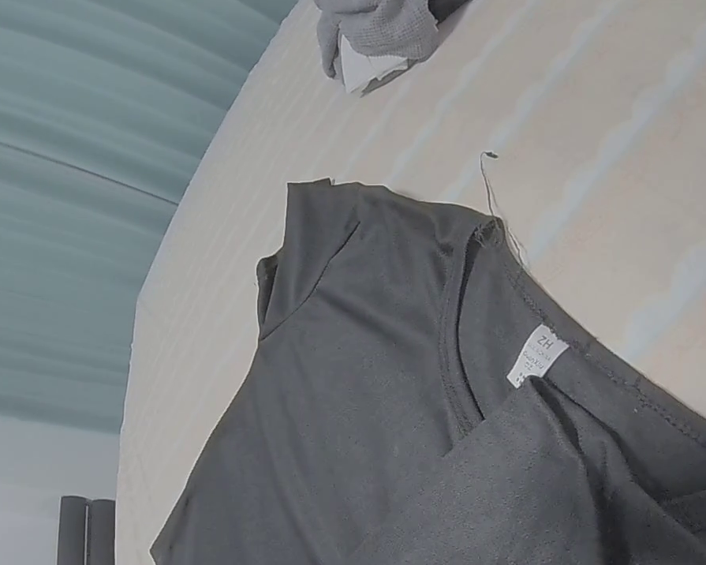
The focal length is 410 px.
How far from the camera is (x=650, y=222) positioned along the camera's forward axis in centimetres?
16.2

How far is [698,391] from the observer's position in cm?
11.9

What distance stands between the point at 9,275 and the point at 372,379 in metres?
1.96

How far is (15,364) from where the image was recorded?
175.7 centimetres

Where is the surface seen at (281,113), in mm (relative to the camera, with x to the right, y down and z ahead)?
(-117, -283, 680)

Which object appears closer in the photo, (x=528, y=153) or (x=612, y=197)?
(x=612, y=197)

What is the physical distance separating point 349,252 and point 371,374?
11.2cm

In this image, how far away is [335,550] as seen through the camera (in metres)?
0.22

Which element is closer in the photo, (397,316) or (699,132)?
(699,132)

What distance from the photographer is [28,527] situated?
1.61m

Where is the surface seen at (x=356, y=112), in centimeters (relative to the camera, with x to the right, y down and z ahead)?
(0.4, -18.3, 44.3)

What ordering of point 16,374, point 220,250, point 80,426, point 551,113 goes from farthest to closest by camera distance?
point 80,426, point 16,374, point 220,250, point 551,113

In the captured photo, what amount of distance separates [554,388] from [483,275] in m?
0.08

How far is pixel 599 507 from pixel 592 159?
170 mm

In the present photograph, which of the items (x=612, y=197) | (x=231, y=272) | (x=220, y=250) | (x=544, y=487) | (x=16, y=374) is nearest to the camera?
(x=544, y=487)

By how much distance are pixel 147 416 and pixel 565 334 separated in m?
0.85

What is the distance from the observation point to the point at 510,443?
0.16 m

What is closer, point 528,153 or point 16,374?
point 528,153

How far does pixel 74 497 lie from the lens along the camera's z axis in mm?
1812

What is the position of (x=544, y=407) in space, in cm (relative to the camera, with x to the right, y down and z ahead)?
(8.0, 4.9, 15.4)

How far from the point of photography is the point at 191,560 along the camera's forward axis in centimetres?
38.8

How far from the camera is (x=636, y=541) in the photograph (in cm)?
10.3

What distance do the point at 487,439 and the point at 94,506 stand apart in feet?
8.29
